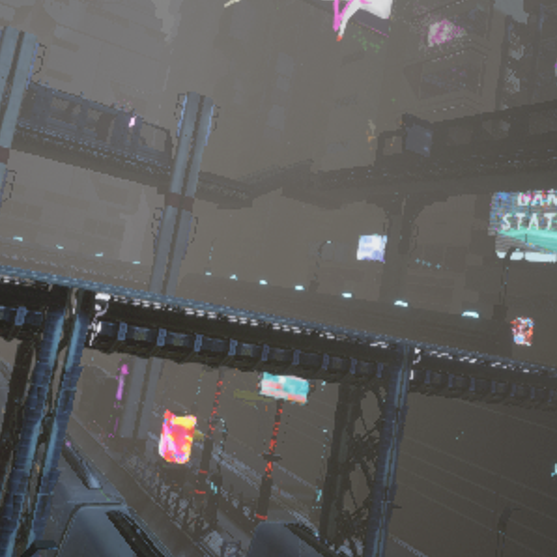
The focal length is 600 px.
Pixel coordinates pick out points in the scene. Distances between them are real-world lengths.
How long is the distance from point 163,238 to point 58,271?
90.3 feet

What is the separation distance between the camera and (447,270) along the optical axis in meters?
60.0

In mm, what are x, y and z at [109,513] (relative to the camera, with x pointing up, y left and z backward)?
(-7433, 5600, -19824)

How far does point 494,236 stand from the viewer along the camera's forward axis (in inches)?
2004

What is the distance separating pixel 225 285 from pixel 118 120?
83.6 ft

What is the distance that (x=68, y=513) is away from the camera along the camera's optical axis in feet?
71.8

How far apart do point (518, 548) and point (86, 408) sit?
34480 millimetres

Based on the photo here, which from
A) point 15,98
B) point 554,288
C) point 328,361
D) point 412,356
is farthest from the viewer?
point 554,288

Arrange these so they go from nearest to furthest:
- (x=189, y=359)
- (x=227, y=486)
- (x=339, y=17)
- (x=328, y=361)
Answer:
(x=189, y=359) → (x=328, y=361) → (x=227, y=486) → (x=339, y=17)

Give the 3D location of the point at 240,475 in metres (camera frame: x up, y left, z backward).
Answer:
(-13.86, 3.17, -45.38)

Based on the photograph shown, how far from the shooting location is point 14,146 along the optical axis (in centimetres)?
4120

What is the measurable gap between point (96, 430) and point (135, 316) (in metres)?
32.9

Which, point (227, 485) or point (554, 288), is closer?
point (227, 485)

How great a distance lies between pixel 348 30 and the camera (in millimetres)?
77634

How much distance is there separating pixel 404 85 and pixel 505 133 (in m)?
19.8

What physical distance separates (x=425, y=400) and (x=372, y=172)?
1758cm

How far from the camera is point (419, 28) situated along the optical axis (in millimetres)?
68009

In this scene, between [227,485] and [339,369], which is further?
[227,485]

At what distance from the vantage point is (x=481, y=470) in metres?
36.8

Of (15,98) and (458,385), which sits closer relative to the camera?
(458,385)

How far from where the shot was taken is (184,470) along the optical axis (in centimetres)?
3954

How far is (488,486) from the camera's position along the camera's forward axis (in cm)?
3634

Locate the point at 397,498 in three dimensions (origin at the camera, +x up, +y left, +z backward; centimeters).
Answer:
(-1344, -701, -4137)
